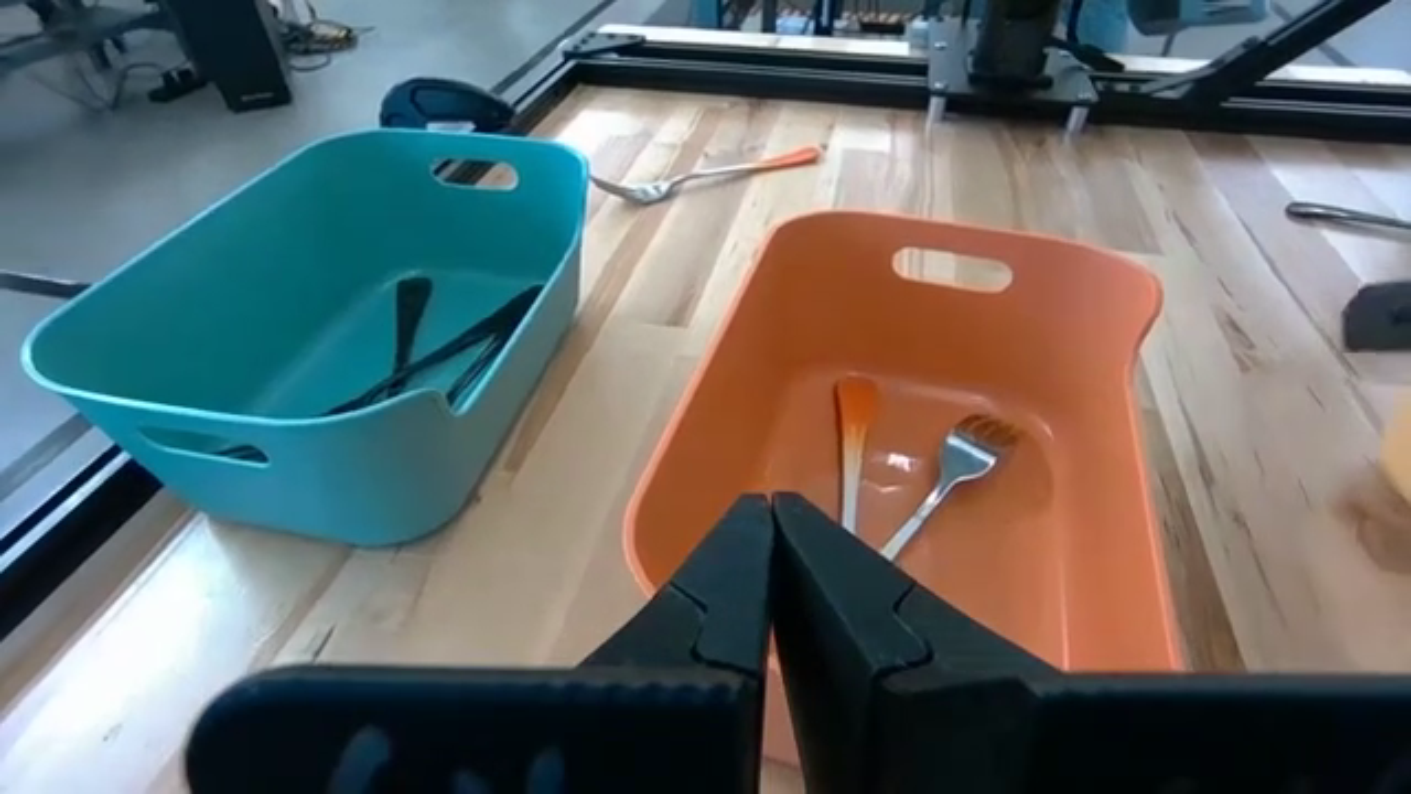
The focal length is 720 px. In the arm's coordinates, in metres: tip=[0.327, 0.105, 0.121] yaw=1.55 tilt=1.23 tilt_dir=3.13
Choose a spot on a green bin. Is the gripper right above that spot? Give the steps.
Green bin: pixel (133, 351)
Going straight down, the gripper lands: below the image
Error right in the image ≈ -0.232 m
Error up in the image ≈ 0.146 m
Image right, in the arm's axes = (cos(yaw), sin(yaw)) = (cos(1.55), sin(1.55)) = (0.021, 1.000)
Image up, in the arm's axes = (-sin(yaw), cos(yaw)) = (-1.000, 0.021)
Move = error right × image right + error up × image up = -0.232 × (0.021, 1.000) + 0.146 × (-1.000, 0.021) = (-0.151, -0.229) m
New position = tip + move = (0.327, 0.105) + (-0.151, -0.229) = (0.176, -0.124) m
Distance to move = √((-0.151)² + (-0.229)²) = 0.274 m
Lined up (within 0.02 m)? 0.274 ≥ 0.02, so no
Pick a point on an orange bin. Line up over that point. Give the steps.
Orange bin: pixel (739, 398)
Going straight down, the gripper lands: below the image
Error right in the image ≈ -0.003 m
Error up in the image ≈ 0.129 m
Image right, in the arm's axes = (cos(yaw), sin(yaw)) = (cos(1.55), sin(1.55)) = (0.021, 1.000)
Image up, in the arm's axes = (-sin(yaw), cos(yaw)) = (-1.000, 0.021)
Move = error right × image right + error up × image up = -0.003 × (0.021, 1.000) + 0.129 × (-1.000, 0.021) = (-0.129, 0.000) m
New position = tip + move = (0.327, 0.105) + (-0.129, 0.000) = (0.198, 0.105) m
Distance to move = √((-0.129)² + 0.000²) = 0.129 m
Lined up already (within 0.02 m)? 0.129 ≥ 0.02, so no
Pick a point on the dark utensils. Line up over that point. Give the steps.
Dark utensils: pixel (413, 305)
Going straight down, the gripper lands: below the image
Error right in the image ≈ -0.173 m
Error up in the image ≈ 0.253 m
Image right, in the arm's axes = (cos(yaw), sin(yaw)) = (cos(1.55), sin(1.55)) = (0.021, 1.000)
Image up, in the arm's axes = (-sin(yaw), cos(yaw)) = (-1.000, 0.021)
Move = error right × image right + error up × image up = -0.173 × (0.021, 1.000) + 0.253 × (-1.000, 0.021) = (-0.257, -0.168) m
New position = tip + move = (0.327, 0.105) + (-0.257, -0.168) = (0.070, -0.063) m
Distance to move = √((-0.257)² + (-0.168)²) = 0.307 m
Lined up already (within 0.02 m)? 0.307 ≥ 0.02, so no
